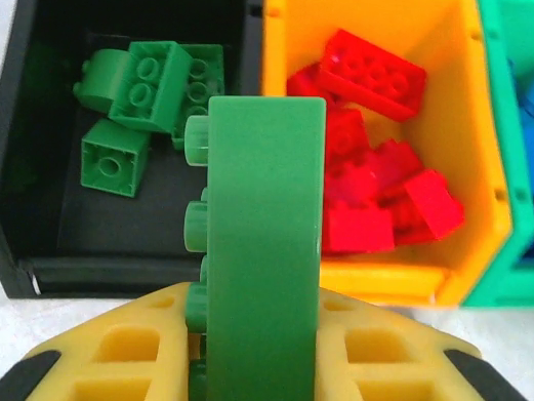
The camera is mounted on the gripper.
Query: Of the red legos and the held green lego seen at 264,247, is the red legos the one that isn't nearer the camera?
Result: Yes.
Query: With y growing downward, would a filter keeping objects whose y is smaller than the y of the red legos keep the held green lego seen at 264,247?
Result: No.
Query: If the camera image were flipped horizontally, on which side of the held green lego seen at 264,247 would the red legos appear, right or left?
Result: Left.
Query: If this photo were cropped to just its left half, would most of the red legos survive the crop?
Result: No.
Query: If a torch held at the camera lights two identical objects, which ends up lit more weakly, the held green lego seen at 264,247 or the red legos?
Result: The red legos.
Query: Suppose the photo is turned upside down. Does the held green lego seen at 264,247 end up nearer the bottom than the red legos?
Result: No.
